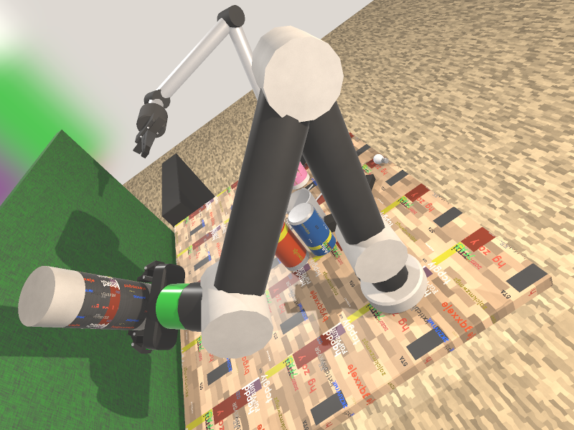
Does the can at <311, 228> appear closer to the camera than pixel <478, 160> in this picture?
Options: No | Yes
Yes
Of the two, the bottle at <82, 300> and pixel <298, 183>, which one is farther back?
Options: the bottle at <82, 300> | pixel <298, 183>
pixel <298, 183>
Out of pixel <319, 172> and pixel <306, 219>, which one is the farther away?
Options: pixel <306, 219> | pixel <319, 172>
pixel <306, 219>
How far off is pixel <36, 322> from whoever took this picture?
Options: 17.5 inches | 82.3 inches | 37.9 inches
17.5 inches
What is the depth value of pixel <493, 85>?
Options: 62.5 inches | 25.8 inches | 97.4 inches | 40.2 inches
97.4 inches
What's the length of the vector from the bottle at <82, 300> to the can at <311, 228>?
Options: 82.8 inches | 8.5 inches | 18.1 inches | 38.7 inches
18.1 inches
